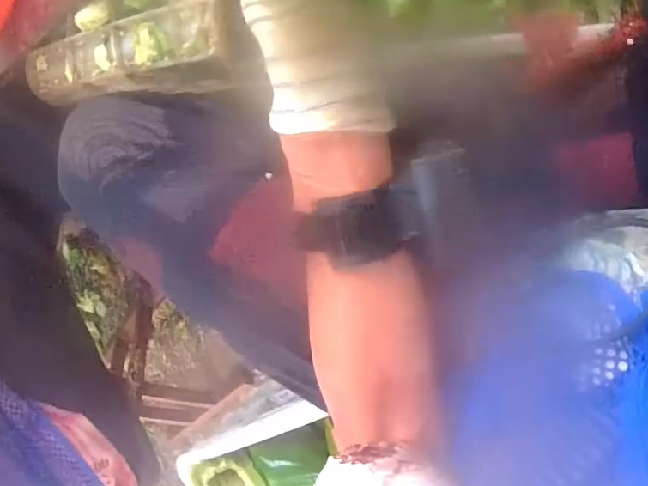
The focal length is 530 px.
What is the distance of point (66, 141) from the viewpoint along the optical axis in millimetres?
346

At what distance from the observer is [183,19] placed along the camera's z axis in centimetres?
37.8

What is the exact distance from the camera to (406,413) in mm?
296

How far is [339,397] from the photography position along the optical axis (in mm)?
295

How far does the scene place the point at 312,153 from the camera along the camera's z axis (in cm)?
25.3

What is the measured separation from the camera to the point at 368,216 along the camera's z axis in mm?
267

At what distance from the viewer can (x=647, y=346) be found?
8.69 inches

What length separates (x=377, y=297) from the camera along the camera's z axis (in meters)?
0.28

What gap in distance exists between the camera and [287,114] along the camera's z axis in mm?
242
